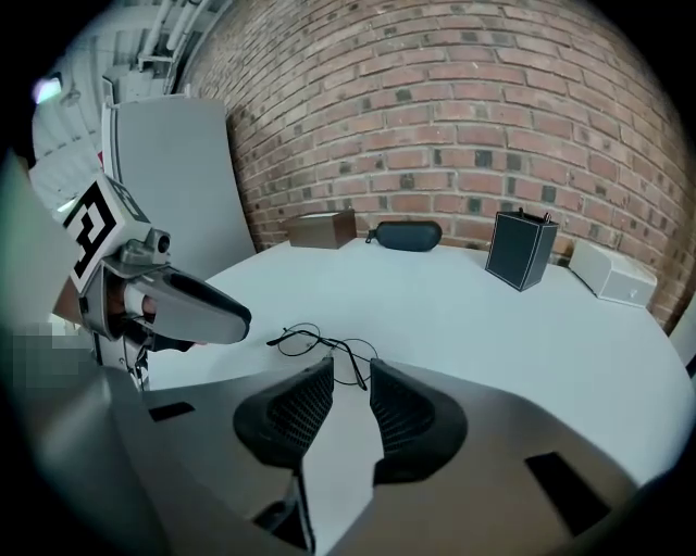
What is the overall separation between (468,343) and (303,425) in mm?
180

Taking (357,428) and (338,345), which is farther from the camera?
(338,345)

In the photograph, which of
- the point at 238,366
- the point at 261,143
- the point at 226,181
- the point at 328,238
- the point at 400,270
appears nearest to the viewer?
the point at 238,366

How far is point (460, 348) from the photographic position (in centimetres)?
15.4

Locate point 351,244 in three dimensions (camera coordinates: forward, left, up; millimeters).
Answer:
(482, -1, 100)

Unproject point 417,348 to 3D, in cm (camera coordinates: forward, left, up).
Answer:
(16.6, -7.2, -7.7)

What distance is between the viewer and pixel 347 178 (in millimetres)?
463

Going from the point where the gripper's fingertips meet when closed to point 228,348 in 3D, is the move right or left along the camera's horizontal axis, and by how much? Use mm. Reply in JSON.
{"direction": "left", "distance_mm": 167}

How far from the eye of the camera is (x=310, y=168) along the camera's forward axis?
19.72 inches

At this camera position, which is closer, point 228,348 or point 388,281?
point 228,348

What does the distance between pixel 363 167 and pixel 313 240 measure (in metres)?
0.263

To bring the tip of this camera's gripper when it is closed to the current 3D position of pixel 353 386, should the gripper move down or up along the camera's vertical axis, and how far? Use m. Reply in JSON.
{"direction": "down", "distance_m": 0.050}

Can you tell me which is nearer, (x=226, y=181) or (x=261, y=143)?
(x=261, y=143)

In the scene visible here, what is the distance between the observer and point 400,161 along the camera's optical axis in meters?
0.370

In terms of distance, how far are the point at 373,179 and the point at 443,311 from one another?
1.324ft

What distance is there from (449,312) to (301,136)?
2.178 feet

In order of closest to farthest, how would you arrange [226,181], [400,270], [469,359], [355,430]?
[355,430] < [469,359] < [400,270] < [226,181]

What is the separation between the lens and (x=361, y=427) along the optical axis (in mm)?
107

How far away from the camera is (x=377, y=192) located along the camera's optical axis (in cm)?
44.4

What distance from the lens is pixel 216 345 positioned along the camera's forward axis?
0.638 feet

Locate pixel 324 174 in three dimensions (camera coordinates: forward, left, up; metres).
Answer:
(0.489, 0.090, 0.348)

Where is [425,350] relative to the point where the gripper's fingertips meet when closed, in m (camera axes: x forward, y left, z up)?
(0.055, -0.088, -0.025)

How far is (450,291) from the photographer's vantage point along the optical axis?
24.0cm

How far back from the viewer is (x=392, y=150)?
0.364 meters

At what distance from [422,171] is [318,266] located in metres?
0.361

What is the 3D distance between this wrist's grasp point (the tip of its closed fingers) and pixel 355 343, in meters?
0.082

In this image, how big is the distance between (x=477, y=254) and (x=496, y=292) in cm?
16.8
